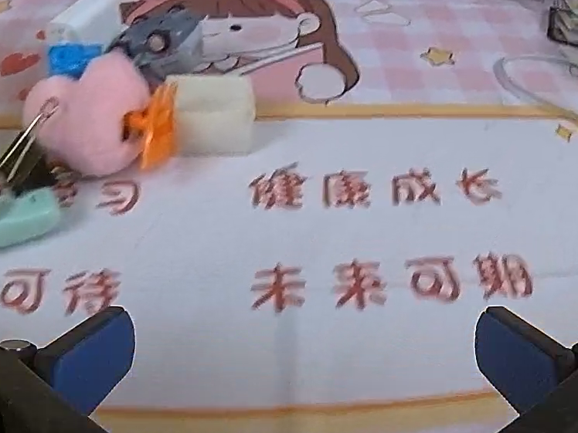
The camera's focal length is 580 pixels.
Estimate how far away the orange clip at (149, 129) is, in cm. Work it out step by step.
Actual span ~ 3.6 cm
Edges: (149, 100), (150, 168)
Apparent span = sqrt((150 - 149)**2 + (168 - 100)**2) = 68 px
Depth = focal length * actual span / apparent span = 580 * 3.6 / 68 = 30.7 cm
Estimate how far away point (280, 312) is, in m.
0.252
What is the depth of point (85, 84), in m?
0.286
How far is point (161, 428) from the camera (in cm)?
20.9
